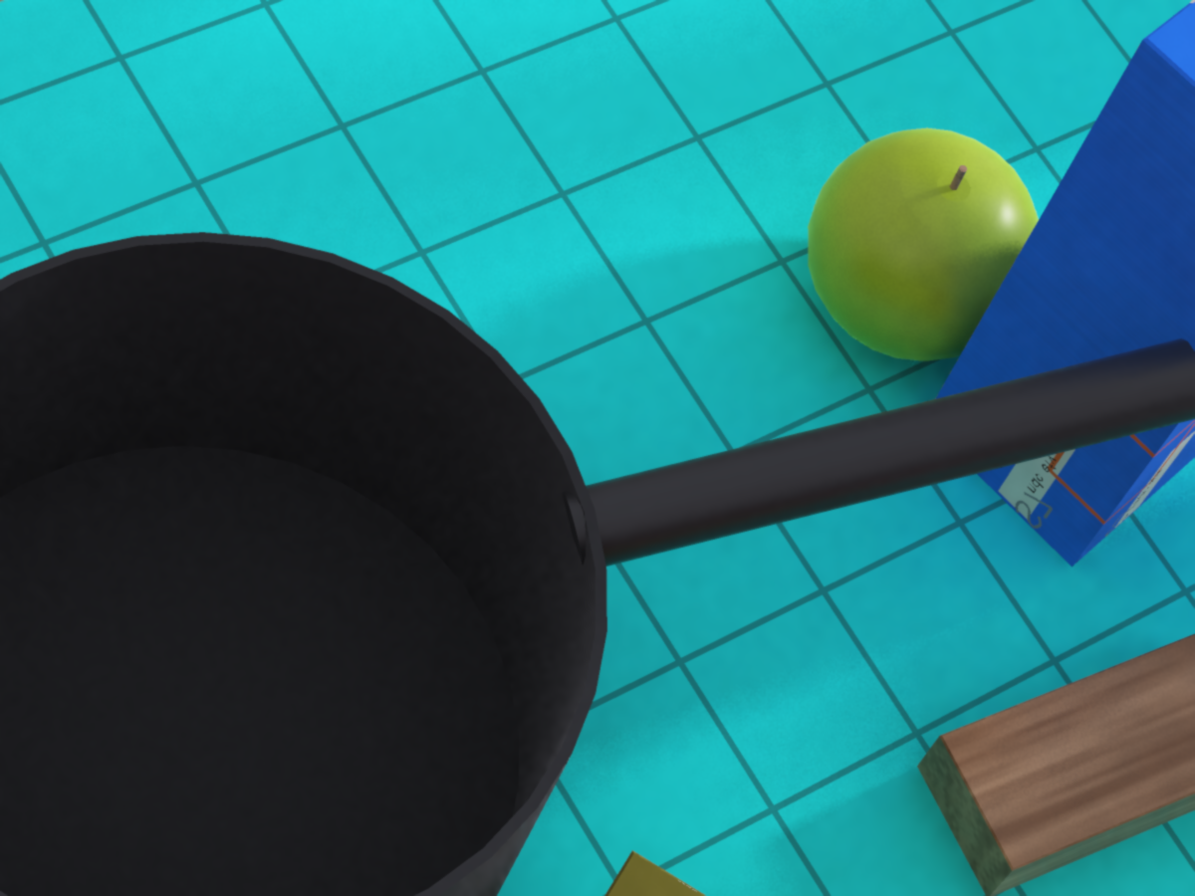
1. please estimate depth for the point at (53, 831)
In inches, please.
Around 31.3in.
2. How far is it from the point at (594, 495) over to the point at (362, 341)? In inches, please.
Looks like 3.5in.
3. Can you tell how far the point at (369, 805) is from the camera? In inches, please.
32.1in from the camera.
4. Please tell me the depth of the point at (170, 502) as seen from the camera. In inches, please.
Around 33.4in.
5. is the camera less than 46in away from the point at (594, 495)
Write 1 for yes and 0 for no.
1
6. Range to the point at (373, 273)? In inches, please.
Maybe 30.2in.
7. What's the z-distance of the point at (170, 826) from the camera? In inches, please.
The depth is 31.6in.
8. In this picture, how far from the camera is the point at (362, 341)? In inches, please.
It's 31.2in away.
